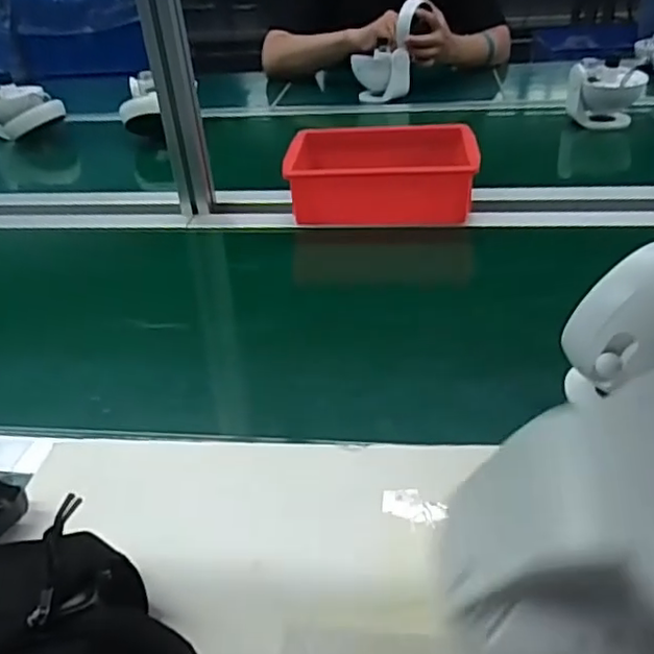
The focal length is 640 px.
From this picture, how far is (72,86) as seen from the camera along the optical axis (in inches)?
94.45

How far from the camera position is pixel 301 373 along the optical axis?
1.10m

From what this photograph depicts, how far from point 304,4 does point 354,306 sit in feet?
2.57

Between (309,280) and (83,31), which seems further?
(83,31)

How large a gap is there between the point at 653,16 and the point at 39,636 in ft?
6.54

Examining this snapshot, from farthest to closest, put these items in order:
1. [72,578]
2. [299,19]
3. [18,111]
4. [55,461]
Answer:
[299,19]
[18,111]
[55,461]
[72,578]

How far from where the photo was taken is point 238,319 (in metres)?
1.04

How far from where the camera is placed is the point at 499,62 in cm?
145.2

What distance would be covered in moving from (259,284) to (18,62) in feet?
5.85

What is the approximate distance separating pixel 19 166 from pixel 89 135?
6.36 inches

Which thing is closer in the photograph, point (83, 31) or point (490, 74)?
point (490, 74)

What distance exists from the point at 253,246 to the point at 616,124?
650 millimetres

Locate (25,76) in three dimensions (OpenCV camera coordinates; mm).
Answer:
(-1061, -881, 2296)

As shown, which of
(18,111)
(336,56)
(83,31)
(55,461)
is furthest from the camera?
(83,31)

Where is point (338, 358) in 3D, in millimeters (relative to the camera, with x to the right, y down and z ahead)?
(20, 54, 1109)

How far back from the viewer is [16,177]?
122.2 centimetres

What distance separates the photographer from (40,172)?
1216mm

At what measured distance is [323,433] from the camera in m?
1.13

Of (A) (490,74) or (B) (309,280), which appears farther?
(A) (490,74)

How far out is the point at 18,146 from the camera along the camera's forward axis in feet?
3.86

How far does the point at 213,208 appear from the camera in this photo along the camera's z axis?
0.89m

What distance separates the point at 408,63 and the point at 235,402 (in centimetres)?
71.0

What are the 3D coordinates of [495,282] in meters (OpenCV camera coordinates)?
(0.267, -0.071, 1.019)
